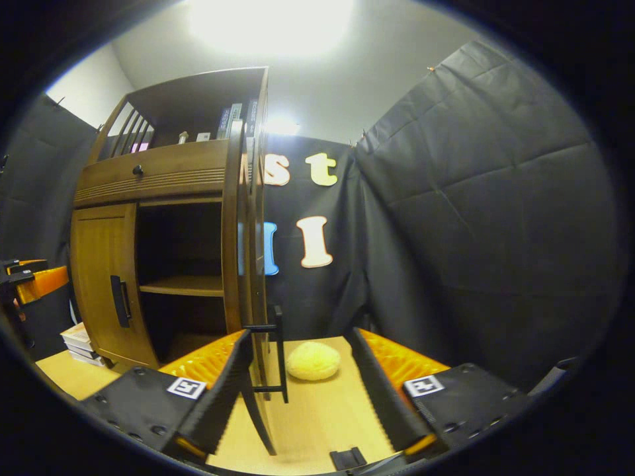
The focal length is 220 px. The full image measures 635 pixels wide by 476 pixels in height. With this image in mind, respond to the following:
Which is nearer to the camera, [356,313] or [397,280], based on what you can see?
[397,280]

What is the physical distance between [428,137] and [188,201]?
84.7 centimetres

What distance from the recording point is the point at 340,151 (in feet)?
4.825

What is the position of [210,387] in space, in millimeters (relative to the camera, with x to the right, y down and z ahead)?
(-44, 72, 60)

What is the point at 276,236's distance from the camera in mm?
1201

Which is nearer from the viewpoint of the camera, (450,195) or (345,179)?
(450,195)

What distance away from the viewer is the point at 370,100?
4.377ft

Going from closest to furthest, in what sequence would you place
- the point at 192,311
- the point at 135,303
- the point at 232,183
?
1. the point at 232,183
2. the point at 135,303
3. the point at 192,311

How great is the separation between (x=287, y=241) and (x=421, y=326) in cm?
86.3

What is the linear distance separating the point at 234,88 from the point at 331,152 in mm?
977

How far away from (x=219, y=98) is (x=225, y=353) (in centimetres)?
90.7

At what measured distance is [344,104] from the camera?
138.9 cm

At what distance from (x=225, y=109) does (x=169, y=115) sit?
0.331 metres

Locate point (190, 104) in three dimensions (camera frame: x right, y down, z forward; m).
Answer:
(-0.495, -0.623, 0.581)

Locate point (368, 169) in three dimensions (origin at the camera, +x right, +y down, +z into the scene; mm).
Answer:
(321, -478, 1229)

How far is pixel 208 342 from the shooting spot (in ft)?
1.967

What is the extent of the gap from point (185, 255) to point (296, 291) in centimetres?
69.5

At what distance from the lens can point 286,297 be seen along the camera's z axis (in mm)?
1176

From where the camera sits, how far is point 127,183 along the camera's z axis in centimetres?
34.2

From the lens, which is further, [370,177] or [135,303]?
[370,177]

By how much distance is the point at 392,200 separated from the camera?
3.169 feet

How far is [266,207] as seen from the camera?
120.5 centimetres

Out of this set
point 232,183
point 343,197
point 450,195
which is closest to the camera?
point 232,183
